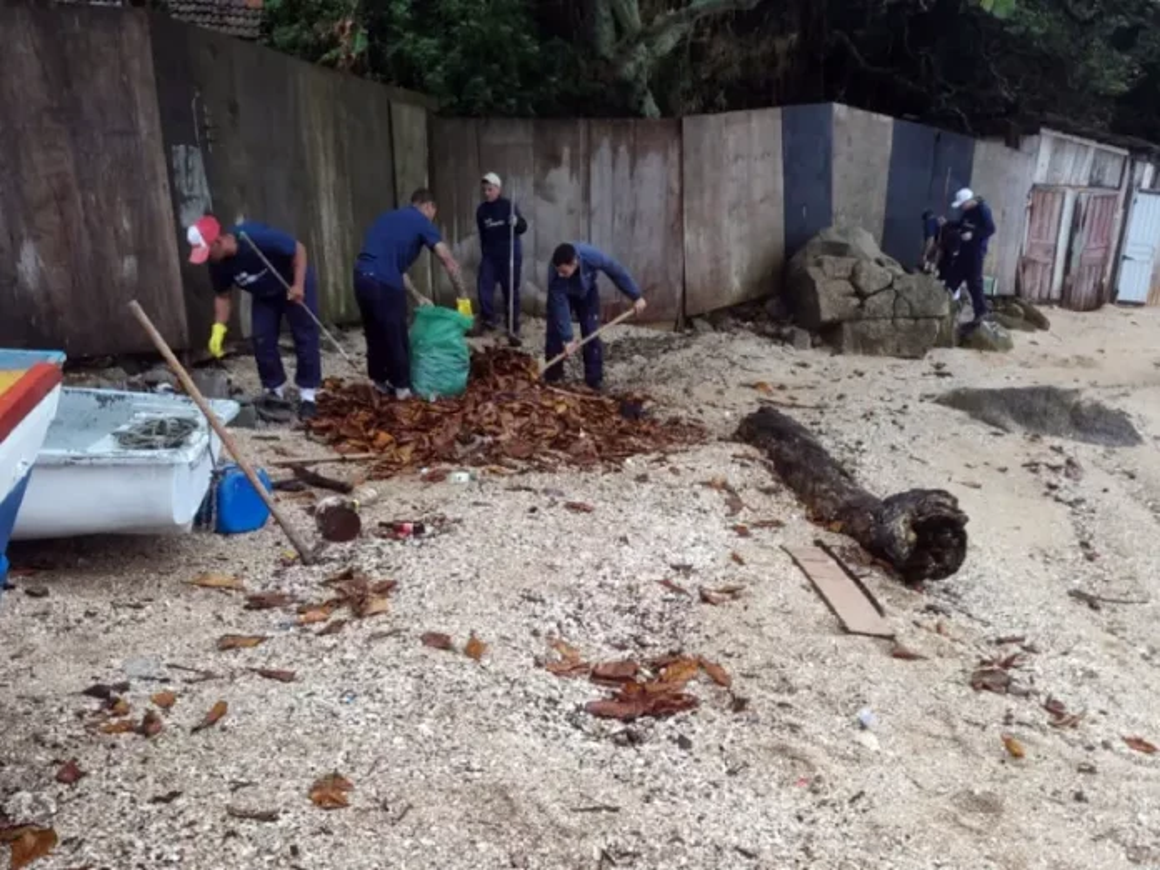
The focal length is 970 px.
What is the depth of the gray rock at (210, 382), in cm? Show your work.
Endpoints: (194, 381), (230, 381)
Actual span ≈ 26.6 cm
Span in pixels = 230 - 194 = 36 px
Distance from the camera = focal length * actual span / span in pixels = 970 * 26.6 / 36 = 716.7 cm
